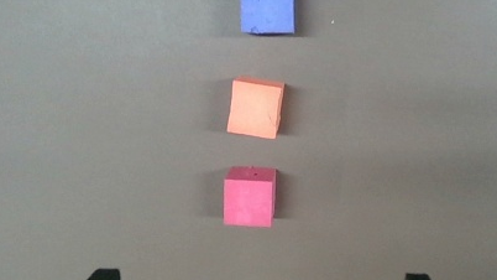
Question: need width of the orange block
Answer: 60 mm

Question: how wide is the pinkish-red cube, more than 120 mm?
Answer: no

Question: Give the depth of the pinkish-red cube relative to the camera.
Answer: 590 mm

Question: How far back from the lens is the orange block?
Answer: 580 mm

